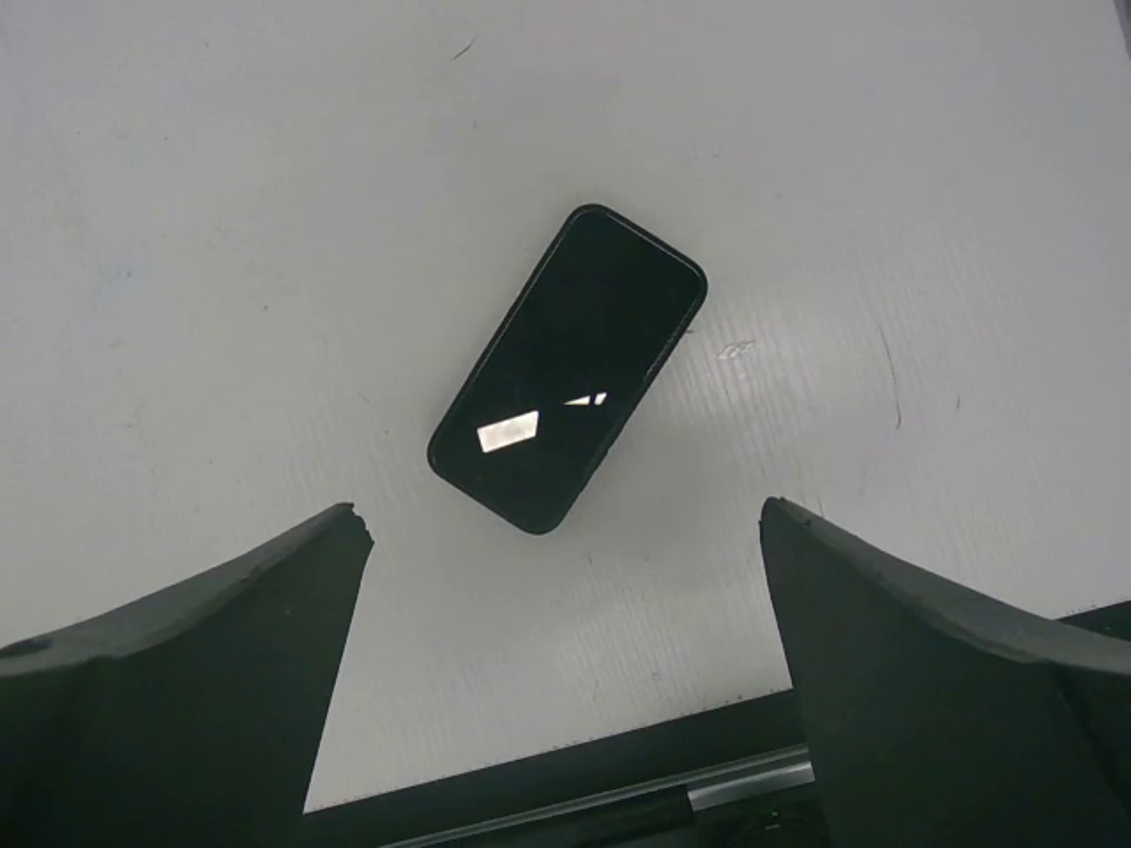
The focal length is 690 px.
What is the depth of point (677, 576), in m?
0.34
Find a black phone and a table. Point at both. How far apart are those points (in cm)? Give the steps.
Black phone: at (569, 368), depth ≈ 32.6 cm
Table: at (610, 610), depth ≈ 34.1 cm
Difference in the image plane ≈ 12.0 cm
Depth difference = 34.1 − 32.6 = 1.5 cm
Distance = √(difference in the image plane² + depth difference²) = √(12.0² + 1.5²) = 12.1 cm
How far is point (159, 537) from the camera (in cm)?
36.3
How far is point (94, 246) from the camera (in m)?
0.36
